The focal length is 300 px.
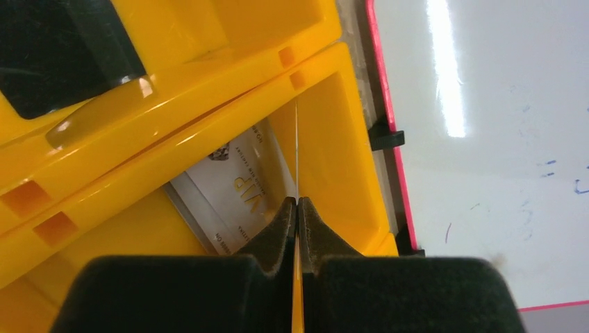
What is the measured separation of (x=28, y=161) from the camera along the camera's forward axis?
0.260 feet

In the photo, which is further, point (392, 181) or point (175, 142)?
point (392, 181)

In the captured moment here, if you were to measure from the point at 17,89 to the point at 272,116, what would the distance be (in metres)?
0.115

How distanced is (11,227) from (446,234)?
349 millimetres

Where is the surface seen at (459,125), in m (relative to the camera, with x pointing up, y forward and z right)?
(0.041, 0.269, 0.143)

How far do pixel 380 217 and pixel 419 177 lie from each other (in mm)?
139

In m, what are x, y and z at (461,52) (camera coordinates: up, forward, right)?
(0.096, 0.241, 0.130)

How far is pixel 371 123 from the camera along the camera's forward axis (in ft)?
0.940

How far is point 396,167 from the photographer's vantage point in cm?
30.4

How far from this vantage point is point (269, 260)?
0.074 meters

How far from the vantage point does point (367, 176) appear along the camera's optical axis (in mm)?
164

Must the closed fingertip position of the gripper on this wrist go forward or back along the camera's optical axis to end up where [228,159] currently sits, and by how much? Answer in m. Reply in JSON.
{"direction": "forward", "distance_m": 0.024}

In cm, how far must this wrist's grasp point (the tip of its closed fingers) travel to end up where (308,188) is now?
5.9

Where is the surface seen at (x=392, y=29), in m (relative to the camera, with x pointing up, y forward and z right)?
(0.113, 0.237, 0.073)

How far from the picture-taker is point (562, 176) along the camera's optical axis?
285 millimetres

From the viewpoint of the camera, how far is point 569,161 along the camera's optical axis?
27.7 centimetres

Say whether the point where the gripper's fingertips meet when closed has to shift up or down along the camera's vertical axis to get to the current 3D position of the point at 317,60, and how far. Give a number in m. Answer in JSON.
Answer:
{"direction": "up", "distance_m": 0.060}

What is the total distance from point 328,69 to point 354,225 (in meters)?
0.101

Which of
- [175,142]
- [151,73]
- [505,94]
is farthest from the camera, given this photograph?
[505,94]

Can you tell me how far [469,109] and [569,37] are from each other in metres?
0.083

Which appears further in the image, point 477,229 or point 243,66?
point 477,229

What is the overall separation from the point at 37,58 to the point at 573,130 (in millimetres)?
375

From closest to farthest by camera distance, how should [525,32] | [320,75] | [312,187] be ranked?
[320,75] < [312,187] < [525,32]

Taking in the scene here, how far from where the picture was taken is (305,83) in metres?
0.120

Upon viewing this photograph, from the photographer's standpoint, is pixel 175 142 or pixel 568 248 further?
pixel 568 248

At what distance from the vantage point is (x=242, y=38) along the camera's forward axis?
16.0cm

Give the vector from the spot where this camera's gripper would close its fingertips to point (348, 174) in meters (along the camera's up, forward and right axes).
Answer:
(0.014, 0.019, 0.028)
